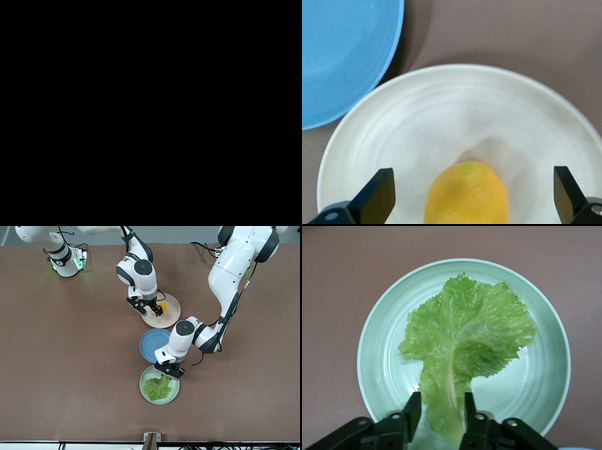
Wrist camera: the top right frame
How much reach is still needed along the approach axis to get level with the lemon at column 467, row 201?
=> 0.6cm.
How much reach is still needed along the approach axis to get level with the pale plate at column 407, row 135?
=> 5.1cm.
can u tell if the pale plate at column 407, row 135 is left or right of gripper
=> Left.
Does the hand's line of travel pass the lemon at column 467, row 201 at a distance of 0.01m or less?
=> No.
